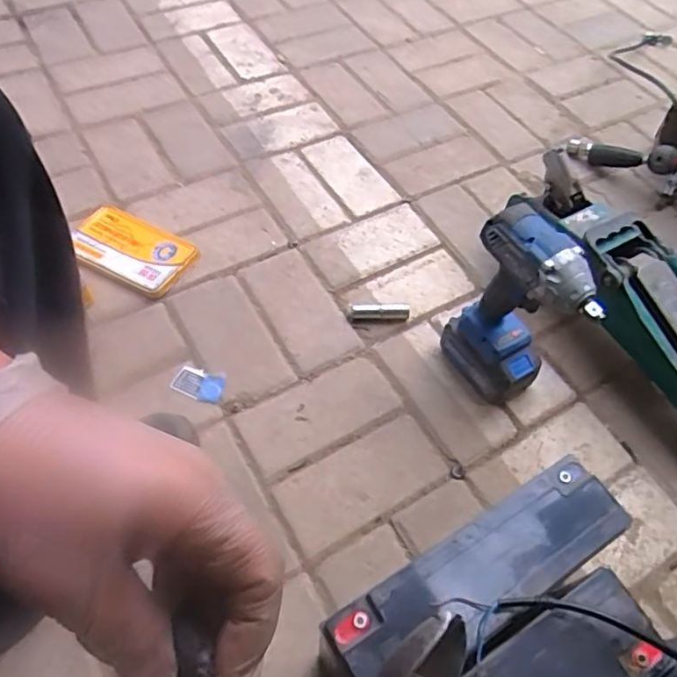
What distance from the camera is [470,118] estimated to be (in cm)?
103.2

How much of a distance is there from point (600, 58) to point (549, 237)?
2.736 feet

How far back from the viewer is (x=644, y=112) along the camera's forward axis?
3.427 feet

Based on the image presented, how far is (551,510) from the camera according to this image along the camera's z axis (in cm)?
47.9

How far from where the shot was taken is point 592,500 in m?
0.485

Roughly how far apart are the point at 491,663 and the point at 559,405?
1.238 feet

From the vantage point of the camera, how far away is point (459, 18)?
1.244 m

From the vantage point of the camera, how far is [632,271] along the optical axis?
685 mm

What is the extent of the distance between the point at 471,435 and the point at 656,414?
232mm

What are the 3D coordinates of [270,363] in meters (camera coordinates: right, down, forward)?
(-0.083, 0.030, 0.748)

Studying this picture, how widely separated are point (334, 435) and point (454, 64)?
803mm

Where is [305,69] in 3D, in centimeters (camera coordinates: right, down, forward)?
(-6.2, -50.7, 110.1)

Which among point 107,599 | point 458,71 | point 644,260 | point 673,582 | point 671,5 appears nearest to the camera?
point 107,599

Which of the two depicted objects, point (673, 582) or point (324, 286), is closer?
point (673, 582)

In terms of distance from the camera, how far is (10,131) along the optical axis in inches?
13.90

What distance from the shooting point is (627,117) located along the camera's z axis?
41.28 inches

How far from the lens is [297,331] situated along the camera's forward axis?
77.4cm

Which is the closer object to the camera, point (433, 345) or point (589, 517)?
point (589, 517)

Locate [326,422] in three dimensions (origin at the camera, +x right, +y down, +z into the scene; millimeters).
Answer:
(-13, 99, 709)

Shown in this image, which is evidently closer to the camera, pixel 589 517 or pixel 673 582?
pixel 589 517

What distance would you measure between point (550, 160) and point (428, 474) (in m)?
0.439

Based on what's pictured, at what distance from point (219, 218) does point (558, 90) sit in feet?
2.294

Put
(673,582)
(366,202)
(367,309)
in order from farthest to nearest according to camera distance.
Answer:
(366,202) > (367,309) > (673,582)
